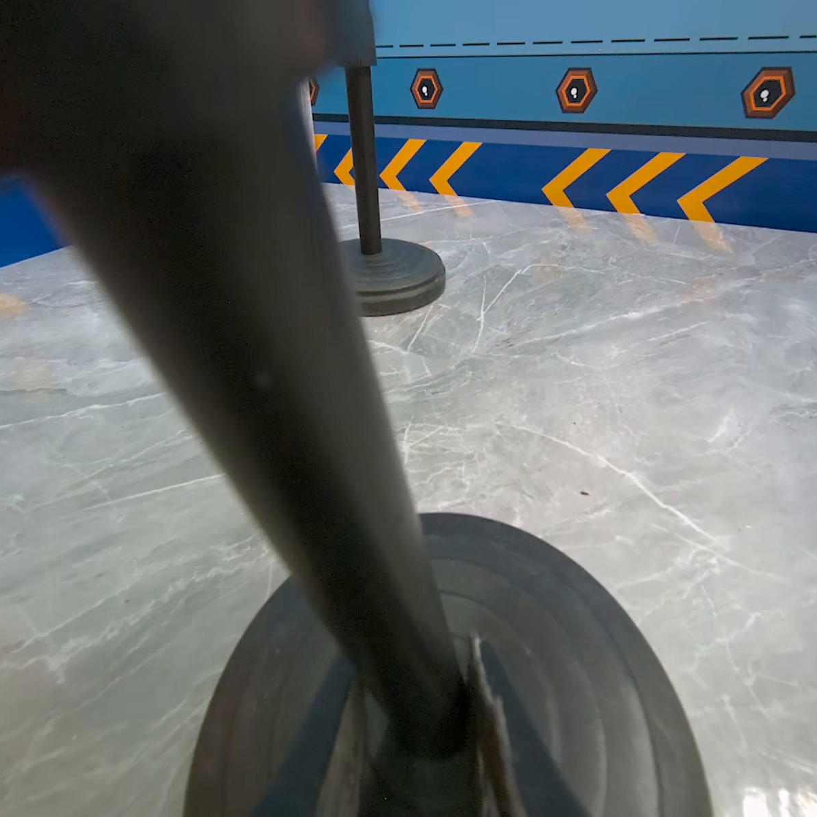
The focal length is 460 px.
The black stand pole at (397, 270) is on the left or the right of the end effector?
Answer: Left
